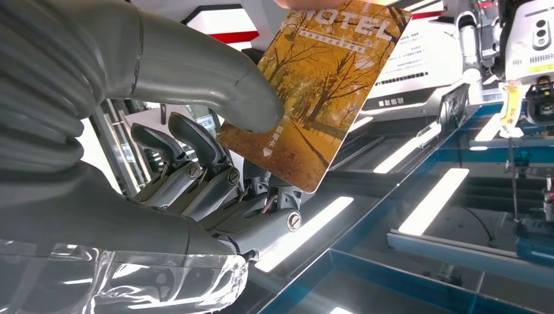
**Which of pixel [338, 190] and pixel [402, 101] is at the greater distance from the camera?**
pixel [402, 101]

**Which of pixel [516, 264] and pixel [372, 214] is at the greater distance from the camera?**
pixel [372, 214]

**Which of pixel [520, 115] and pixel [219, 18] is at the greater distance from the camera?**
pixel [219, 18]

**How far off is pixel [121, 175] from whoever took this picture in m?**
2.83

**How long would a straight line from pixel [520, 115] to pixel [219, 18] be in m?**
2.99

